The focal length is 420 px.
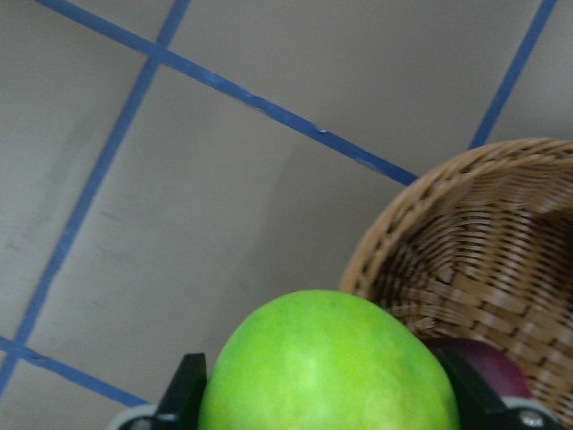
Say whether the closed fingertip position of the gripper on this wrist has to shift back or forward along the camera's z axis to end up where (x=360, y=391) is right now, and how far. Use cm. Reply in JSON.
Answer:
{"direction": "back", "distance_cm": 2.9}

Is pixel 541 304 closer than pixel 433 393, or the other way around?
pixel 433 393

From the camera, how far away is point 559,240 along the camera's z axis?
30.0 centimetres

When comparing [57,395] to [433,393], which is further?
[57,395]

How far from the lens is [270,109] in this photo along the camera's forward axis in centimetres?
29.6

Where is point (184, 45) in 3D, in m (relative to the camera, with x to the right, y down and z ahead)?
(-0.072, -0.118, 0.290)

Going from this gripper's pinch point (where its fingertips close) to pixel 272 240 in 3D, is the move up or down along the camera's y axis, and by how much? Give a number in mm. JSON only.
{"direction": "up", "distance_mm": 39}

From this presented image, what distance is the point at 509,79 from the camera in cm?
30.1

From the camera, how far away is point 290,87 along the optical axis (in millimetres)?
296

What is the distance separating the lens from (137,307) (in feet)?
1.001

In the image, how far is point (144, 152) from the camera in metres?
0.296

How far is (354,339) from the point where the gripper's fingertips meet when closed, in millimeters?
25

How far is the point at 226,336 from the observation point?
0.309m

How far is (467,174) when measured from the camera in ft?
0.777

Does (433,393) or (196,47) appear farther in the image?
(196,47)

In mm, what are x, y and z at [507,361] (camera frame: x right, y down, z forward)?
(124, 83, 236)

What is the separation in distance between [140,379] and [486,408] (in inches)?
10.49

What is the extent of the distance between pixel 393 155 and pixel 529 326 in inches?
6.24

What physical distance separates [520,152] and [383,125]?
9.3cm

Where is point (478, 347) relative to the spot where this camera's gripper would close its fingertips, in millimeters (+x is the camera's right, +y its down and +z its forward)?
(98, 19, 81)

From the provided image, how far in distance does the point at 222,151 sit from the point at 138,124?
0.203 feet

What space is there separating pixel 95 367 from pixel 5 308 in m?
0.078

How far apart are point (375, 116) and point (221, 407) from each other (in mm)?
228

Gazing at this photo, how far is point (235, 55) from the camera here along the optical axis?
292 millimetres

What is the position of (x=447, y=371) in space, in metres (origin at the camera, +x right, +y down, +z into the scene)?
(0.052, 0.052, 0.137)
